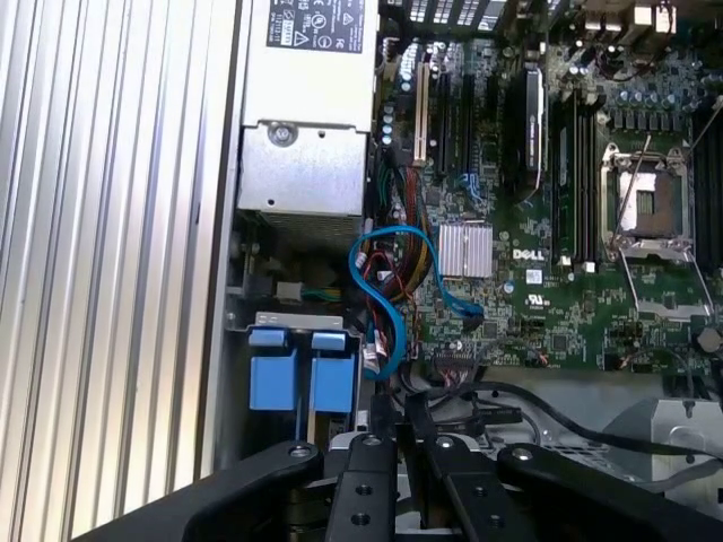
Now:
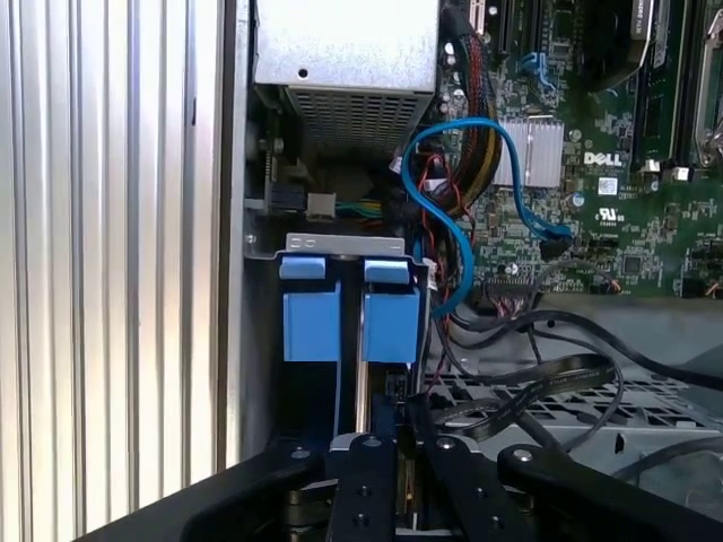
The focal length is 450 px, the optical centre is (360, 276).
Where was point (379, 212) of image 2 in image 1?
[338, 297]
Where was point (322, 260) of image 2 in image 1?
[282, 332]
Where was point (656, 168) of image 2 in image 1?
[568, 263]
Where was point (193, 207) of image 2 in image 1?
[191, 290]
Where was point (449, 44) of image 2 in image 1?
[392, 171]
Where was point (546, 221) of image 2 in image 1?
[483, 305]
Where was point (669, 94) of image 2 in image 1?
[572, 206]
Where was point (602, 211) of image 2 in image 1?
[531, 297]
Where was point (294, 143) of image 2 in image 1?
[269, 246]
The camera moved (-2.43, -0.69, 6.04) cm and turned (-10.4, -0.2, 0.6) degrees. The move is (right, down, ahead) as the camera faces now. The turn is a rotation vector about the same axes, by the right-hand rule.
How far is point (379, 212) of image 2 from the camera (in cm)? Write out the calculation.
In image 1: (338, 297)
Lens distortion: small
Without the rotation = (338, 297) rotated by (10.4, 0.2, -0.6) degrees = (339, 215)
Parallax in x = 339 − 379 = -40 px
Pixels from centre = 339 − 360 = -21 px
Depth = (focal length × move right − pixels from centre × move ahead) / parallax = (450 × (-2.43) − (-21) × 6.04) / (-40) = (-1093.5 − (-126.84)) / (-40) = -966.66 / (-40) = 24.2 cm
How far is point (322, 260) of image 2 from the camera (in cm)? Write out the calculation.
In image 1: (282, 332)
Lens distortion: small
Without the rotation = (282, 332) rotated by (10.4, 0.2, -0.6) degrees = (284, 251)
Parallax in x = 284 − 322 = -38 px
Pixels from centre = 284 − 360 = -76 px
Depth = (focal length × move right − pixels from centre × move ahead) / parallax = (450 × (-2.43) − (-76) × 6.04) / (-38) = (-1093.5 − (-459.04)) / (-38) = -634.46 / (-38) = 16.7 cm
